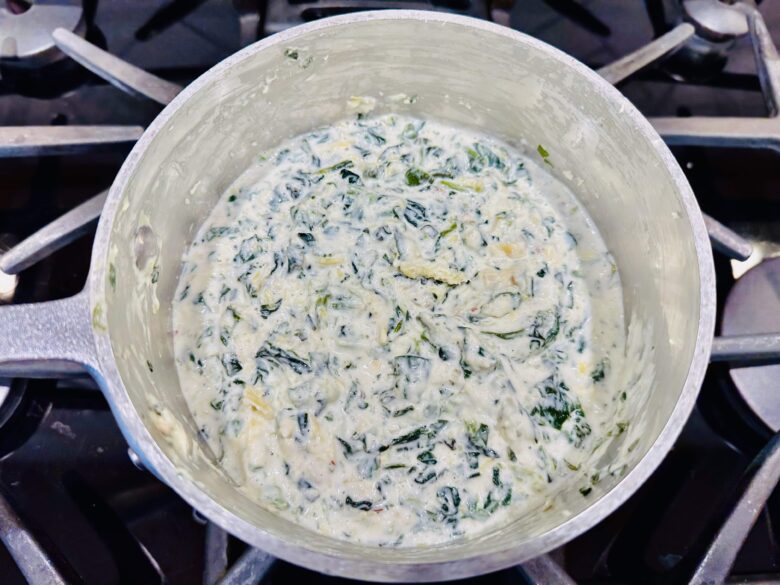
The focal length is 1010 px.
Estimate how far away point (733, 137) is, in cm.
39.7
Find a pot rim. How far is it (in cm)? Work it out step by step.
Pixel: (367, 565)
Endpoints: (102, 360), (712, 320)
Size in pixels = sqrt((712 - 102)^2 + (360 - 320)^2) = 611 px
Physical size ≈ 19.7 cm
Distance = focal length * physical size / size in pixels = 1010 * 19.7 / 611 = 32.6 cm
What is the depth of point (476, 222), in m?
0.418
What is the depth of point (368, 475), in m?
0.367
